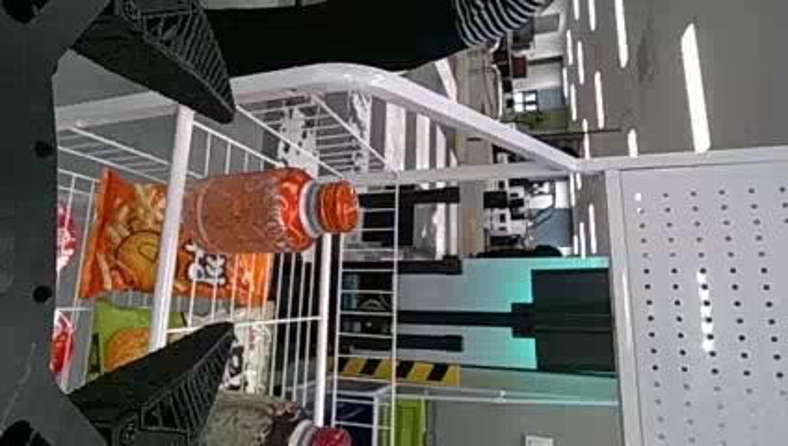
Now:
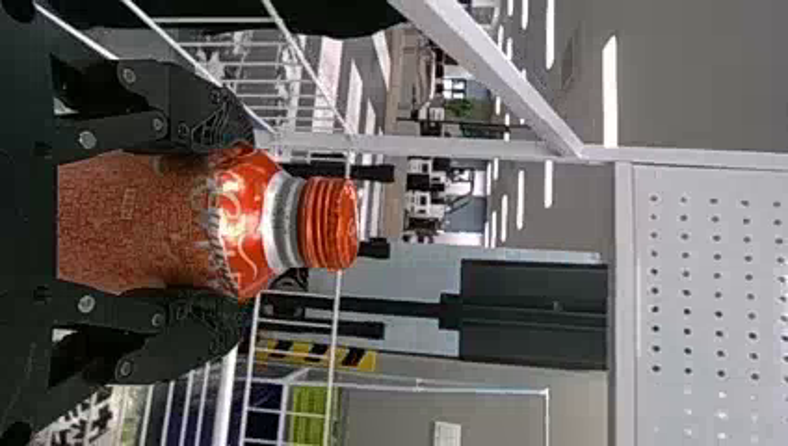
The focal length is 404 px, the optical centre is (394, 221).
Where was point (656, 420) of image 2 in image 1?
[655, 378]
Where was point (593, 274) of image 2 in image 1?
hidden
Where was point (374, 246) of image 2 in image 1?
[446, 263]
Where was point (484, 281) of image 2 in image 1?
[556, 289]
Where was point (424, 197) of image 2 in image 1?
[503, 214]
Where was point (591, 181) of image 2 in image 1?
hidden
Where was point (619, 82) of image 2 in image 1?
[704, 71]
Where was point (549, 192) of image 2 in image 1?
hidden
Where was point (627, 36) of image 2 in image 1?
[706, 21]
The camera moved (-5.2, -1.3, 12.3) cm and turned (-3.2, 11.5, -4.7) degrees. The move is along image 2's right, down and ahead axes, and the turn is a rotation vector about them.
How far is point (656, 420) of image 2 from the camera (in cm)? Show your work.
In image 1: (655, 378)
Lens distortion: small
Without the rotation = (655, 378) rotated by (3.2, -11.5, 4.7) degrees = (538, 354)
Shift in x = 538 - 656 = -118 px
Pixels from centre = 538 - 394 = 144 px
Depth = (focal length * move right - pixels from centre * move ahead) / shift = (404 * (-5.2) - 144 * 12.3) / (-118) = (-2100.8 - 1771.2) / (-118) = -3872 / (-118) = 32.8 cm
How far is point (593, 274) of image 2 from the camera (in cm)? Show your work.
In image 1: hidden, so can't triangulate
Depth ~ 126.6 cm
